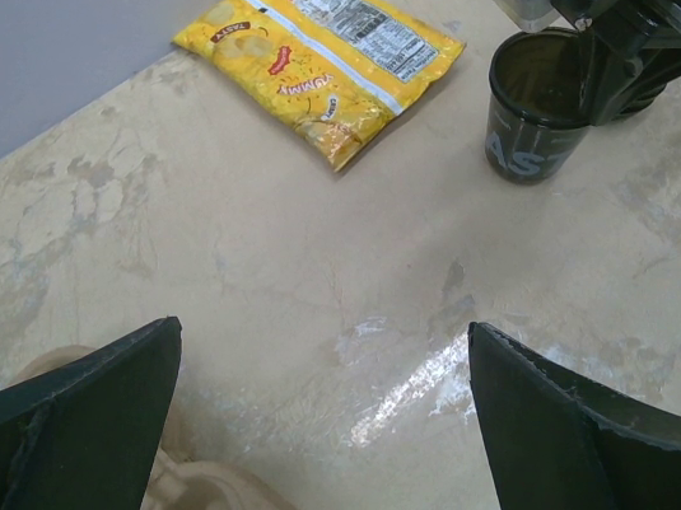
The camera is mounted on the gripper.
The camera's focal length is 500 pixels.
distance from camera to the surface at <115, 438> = 107 millimetres
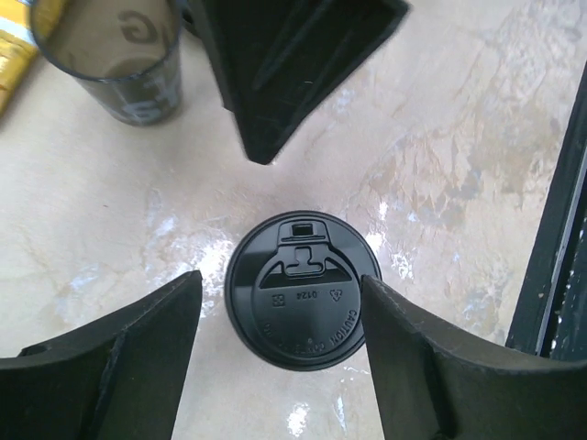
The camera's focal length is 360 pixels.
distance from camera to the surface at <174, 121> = 308 millimetres
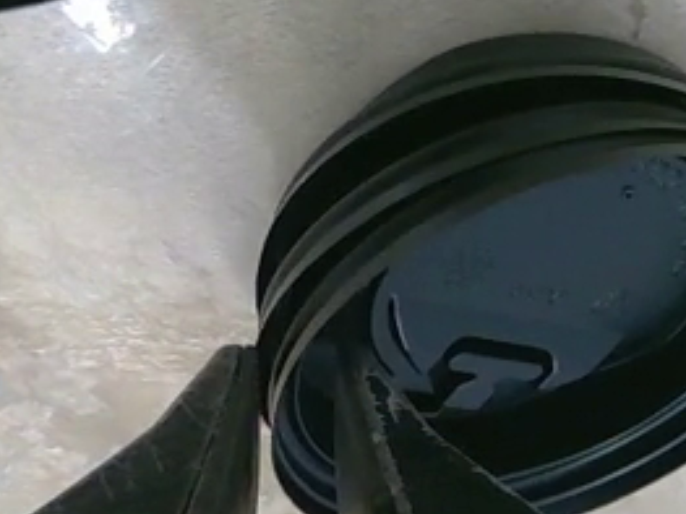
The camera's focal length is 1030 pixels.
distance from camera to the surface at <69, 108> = 164 millimetres
